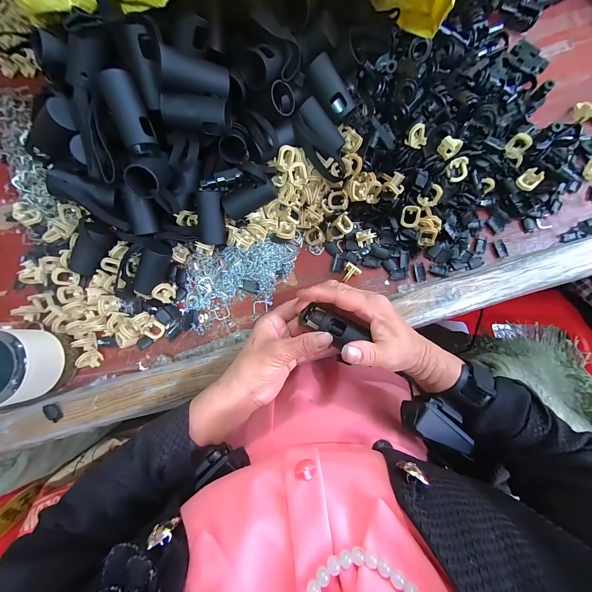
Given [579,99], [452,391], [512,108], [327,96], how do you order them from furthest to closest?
[579,99], [512,108], [327,96], [452,391]

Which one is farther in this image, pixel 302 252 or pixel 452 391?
pixel 302 252

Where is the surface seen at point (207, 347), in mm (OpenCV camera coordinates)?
(-113, 66, 321)

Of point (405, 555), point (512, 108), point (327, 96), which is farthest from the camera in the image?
point (512, 108)

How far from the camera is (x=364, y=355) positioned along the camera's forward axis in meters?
0.19

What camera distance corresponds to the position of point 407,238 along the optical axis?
0.32 metres

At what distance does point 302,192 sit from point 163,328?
0.25m

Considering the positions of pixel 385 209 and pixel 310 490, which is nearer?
pixel 310 490

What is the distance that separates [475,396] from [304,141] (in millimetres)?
320

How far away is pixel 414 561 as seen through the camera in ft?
0.43

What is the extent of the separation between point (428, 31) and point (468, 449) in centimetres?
46.3

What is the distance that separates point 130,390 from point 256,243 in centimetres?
23.4

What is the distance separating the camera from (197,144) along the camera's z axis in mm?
261

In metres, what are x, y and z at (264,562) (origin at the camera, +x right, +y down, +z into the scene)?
(-0.017, 0.143, 0.135)

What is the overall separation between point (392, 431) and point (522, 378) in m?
0.18

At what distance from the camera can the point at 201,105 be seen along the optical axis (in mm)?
233

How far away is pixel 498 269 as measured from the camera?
1.045 ft

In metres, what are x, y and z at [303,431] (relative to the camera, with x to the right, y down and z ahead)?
(0.008, 0.138, 0.257)

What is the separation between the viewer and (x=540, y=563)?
5.38 inches

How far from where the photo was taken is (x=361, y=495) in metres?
0.15

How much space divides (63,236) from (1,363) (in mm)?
164

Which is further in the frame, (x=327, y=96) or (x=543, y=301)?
(x=543, y=301)

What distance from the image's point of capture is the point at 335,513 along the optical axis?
5.88 inches
